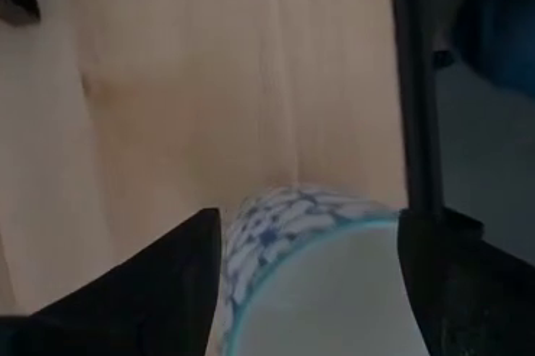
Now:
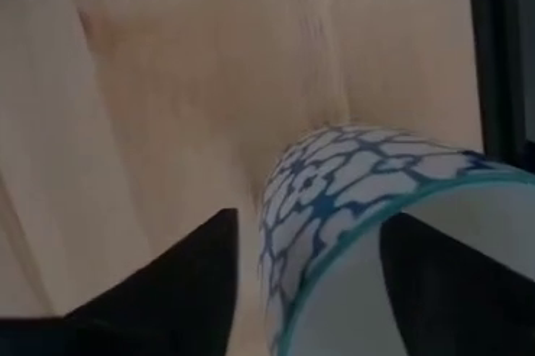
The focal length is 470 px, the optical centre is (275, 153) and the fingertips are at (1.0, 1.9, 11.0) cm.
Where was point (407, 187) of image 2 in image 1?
[327, 223]
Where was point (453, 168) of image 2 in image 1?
[362, 211]
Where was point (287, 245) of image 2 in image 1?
[238, 267]
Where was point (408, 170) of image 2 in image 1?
[331, 212]
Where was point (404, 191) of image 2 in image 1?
[325, 226]
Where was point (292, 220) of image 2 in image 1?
[244, 249]
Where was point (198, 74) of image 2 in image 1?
[174, 131]
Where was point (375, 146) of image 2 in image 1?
[311, 197]
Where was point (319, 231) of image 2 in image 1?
[264, 257]
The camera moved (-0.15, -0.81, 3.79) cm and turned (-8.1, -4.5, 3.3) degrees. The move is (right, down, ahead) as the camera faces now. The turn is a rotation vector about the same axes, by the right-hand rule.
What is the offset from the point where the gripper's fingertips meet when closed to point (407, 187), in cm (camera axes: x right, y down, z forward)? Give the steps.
In image 1: (327, 223)
Lens distortion: small
Corrected for the turn = (327, 223) rotated by (8.1, 4.5, -3.3) degrees = (366, 152)
Disparity in x = 366 − 407 = -41 px
Pixels from centre = 366 − 275 = 91 px
Depth = (focal length × move right − pixels from centre × move ahead) / disparity = (470 × (-0.15) − 91 × 3.79) / (-41) = (-70.5 − 344.89) / (-41) = -415.39 / (-41) = 10.1 cm
Right of the camera = (x − centre x) × depth / focal length = (407 − 275) × 10.1 / 470 = 2.8 cm
Down from the camera = (y − centre y) × depth / focal length = (187 − 153) × 10.1 / 470 = 0.7 cm
From the fingertips = (right, down, depth) − fingertips = (2.8, 0.7, 10.1) − (1.0, 1.9, 11.0) = (1.8, -1.2, -0.9) cm
Would closing now pinch that exact spot? maybe
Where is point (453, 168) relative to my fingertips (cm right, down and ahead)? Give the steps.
In image 1: (362, 211)
Lens distortion: small
Corrected for the turn = (362, 211) rotated by (8.1, 4.5, -3.3) degrees = (401, 138)
Disparity in x = 401 − 453 = -52 px
Pixels from centre = 401 − 275 = 126 px
Depth = (focal length × move right − pixels from centre × move ahead) / disparity = (470 × (-0.15) − 126 × 3.79) / (-52) = (-70.5 − 477.54) / (-52) = -548.04 / (-52) = 10.5 cm
Right of the camera = (x − centre x) × depth / focal length = (453 − 275) × 10.5 / 470 = 4.0 cm
Down from the camera = (y − centre y) × depth / focal length = (168 − 153) × 10.5 / 470 = 0.3 cm
From the fingertips = (right, down, depth) − fingertips = (4.0, 0.3, 10.5) − (1.0, 1.9, 11.0) = (3.0, -1.6, -0.5) cm
Would closing now pinch that exact spot? maybe
